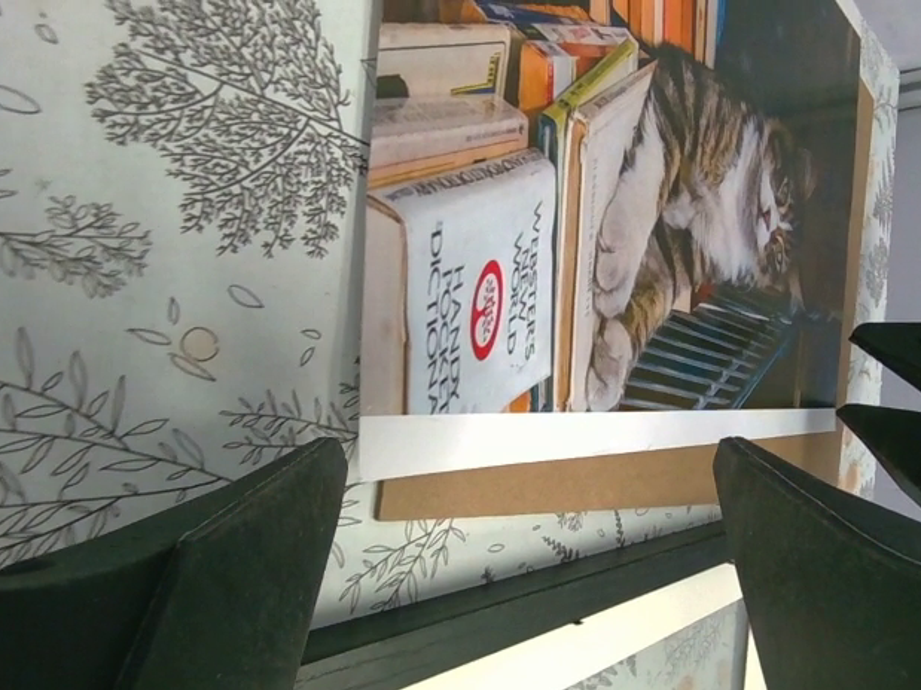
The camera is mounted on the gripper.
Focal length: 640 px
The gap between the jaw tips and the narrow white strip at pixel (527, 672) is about 4.1 in.
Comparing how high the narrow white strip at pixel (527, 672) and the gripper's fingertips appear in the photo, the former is lower.
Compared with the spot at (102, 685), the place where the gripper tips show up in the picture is higher.
